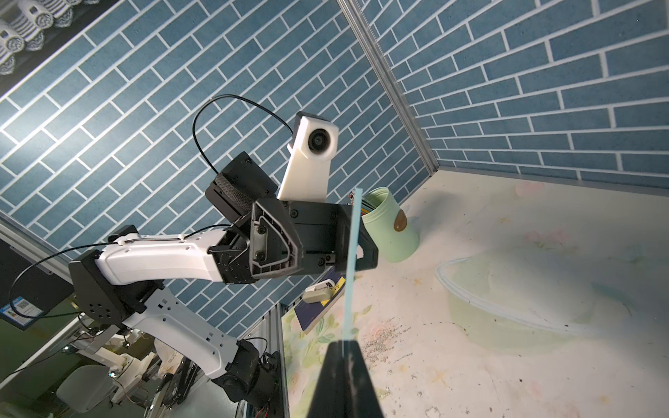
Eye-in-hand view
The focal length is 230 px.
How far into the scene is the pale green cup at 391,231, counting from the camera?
0.565m
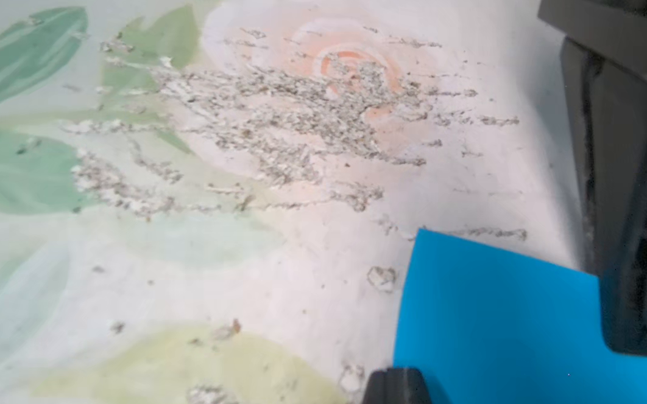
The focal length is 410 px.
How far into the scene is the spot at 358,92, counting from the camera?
0.145m
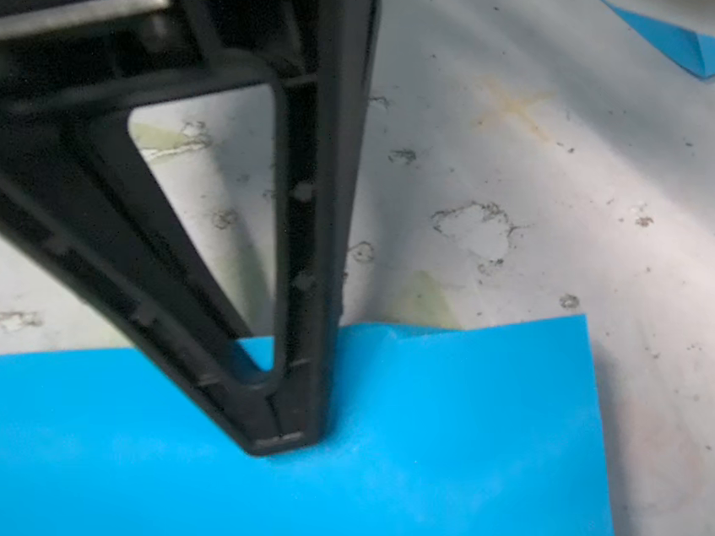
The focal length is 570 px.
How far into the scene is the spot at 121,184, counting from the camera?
0.112m
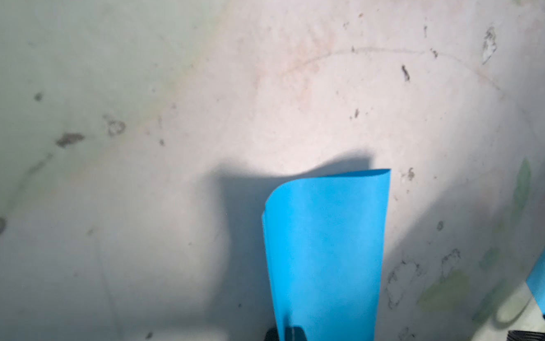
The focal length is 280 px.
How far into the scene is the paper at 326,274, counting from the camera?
0.096m
